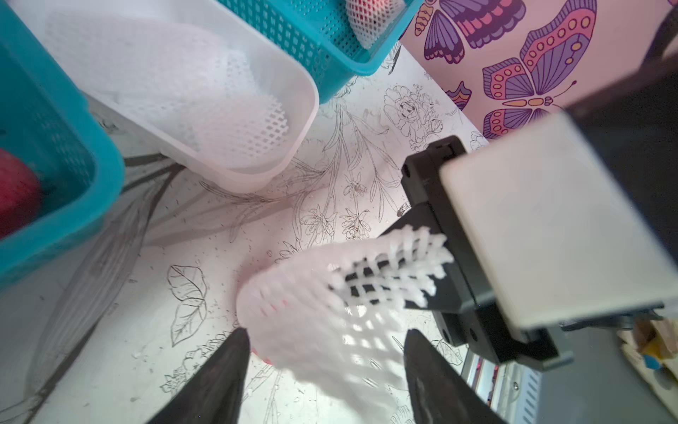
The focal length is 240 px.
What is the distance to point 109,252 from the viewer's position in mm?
210

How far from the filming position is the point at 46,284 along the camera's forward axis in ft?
0.620

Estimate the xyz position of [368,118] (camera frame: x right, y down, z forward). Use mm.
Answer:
(68, -139, 394)

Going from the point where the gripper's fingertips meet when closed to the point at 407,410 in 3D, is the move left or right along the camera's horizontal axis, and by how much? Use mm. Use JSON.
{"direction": "right", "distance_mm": 91}

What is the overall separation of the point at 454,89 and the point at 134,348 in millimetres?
680

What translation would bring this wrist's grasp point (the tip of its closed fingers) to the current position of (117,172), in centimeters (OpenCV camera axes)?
(-12.5, -7.0, 4.6)

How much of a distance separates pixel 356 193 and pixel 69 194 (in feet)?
0.976

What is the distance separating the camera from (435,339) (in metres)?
0.314

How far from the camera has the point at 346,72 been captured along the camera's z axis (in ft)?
0.900

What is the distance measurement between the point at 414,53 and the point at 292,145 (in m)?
0.479

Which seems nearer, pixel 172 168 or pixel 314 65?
pixel 172 168

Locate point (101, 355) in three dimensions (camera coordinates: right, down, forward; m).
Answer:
(-0.180, 0.111, 0.189)

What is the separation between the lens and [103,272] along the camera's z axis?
8.07 inches

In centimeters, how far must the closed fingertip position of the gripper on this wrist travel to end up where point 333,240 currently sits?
20.5

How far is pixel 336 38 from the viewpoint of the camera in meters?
0.417

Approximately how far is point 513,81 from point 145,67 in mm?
613

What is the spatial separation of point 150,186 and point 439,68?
595 millimetres

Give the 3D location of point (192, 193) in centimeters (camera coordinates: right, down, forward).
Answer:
(-14.3, -1.4, 25.3)

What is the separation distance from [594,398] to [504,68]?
569mm

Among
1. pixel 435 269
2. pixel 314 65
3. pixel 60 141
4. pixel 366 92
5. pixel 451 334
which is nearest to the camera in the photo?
pixel 435 269

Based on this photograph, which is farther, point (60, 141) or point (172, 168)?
point (172, 168)

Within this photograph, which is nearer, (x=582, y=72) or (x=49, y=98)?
(x=49, y=98)

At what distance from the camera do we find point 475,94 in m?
0.531

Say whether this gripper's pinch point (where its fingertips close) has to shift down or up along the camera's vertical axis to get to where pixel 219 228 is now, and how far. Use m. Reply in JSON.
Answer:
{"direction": "up", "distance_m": 0.030}

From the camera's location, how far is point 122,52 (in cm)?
21.2

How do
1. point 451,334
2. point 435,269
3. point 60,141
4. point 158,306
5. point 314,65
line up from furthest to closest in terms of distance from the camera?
point 314,65 > point 158,306 > point 60,141 > point 451,334 > point 435,269

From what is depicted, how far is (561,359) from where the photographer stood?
9.3cm
